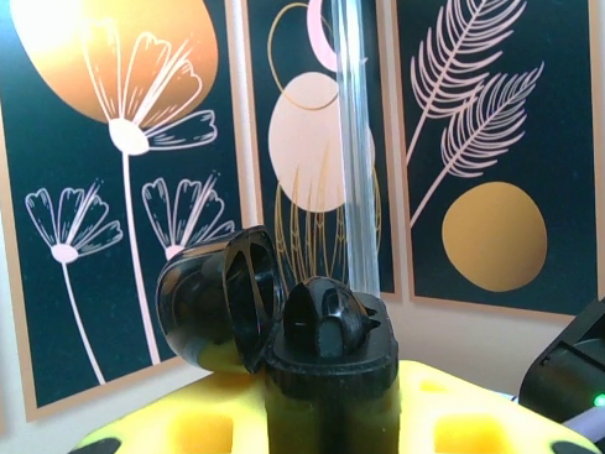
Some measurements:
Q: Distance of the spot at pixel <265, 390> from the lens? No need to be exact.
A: Maybe 73 mm.
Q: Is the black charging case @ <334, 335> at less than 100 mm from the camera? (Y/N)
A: Y.
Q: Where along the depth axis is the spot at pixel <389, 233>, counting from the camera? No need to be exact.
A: Looks like 924 mm.
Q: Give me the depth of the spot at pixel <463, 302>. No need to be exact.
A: Depth: 839 mm.
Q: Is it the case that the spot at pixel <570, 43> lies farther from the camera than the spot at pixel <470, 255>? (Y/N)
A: N.
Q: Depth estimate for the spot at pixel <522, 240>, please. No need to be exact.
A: About 751 mm.
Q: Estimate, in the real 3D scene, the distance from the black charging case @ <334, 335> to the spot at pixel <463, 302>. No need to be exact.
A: approx 823 mm
